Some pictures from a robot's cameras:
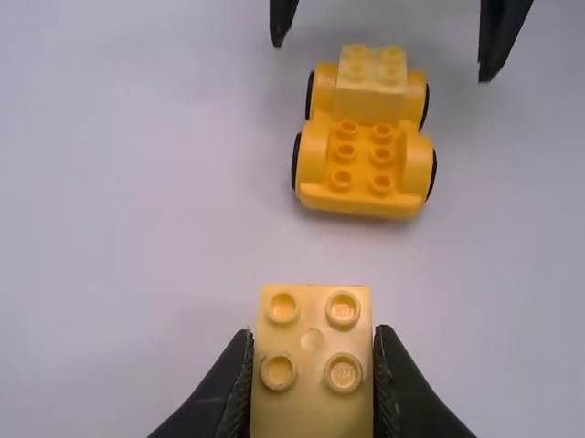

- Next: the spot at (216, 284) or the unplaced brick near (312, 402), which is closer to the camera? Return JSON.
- {"estimate": "unplaced brick near (312, 402)"}
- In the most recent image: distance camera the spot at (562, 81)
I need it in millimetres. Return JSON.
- {"estimate_mm": 228}
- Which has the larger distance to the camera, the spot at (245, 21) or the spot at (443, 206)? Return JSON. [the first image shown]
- {"estimate": "spot at (245, 21)"}
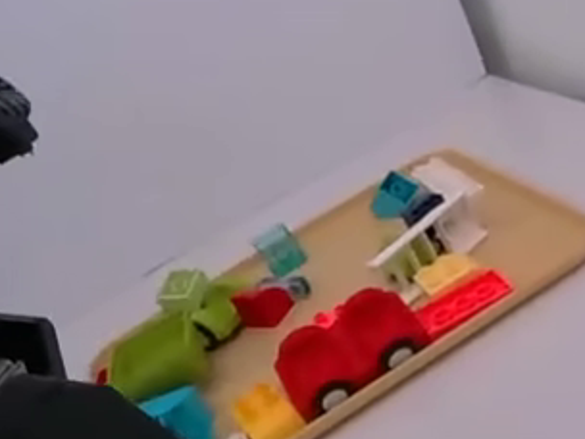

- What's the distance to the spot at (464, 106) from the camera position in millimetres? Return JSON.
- {"estimate_mm": 805}
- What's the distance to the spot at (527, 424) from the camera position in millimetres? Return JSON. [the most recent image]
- {"estimate_mm": 393}
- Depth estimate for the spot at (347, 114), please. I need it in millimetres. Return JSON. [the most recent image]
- {"estimate_mm": 815}
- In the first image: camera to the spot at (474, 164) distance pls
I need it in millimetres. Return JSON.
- {"estimate_mm": 186}
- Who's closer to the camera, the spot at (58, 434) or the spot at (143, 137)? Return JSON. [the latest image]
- {"estimate": "spot at (58, 434)"}
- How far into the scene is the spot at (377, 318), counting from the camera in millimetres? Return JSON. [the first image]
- {"estimate_mm": 139}
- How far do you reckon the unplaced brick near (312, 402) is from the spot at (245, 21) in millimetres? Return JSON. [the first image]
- {"estimate_mm": 267}
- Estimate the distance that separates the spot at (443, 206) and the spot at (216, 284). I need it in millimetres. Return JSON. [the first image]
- {"estimate_mm": 110}
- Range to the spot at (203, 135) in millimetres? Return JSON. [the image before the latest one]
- {"estimate_mm": 195}
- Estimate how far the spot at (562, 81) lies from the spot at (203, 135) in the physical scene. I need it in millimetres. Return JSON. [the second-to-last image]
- {"estimate_mm": 229}
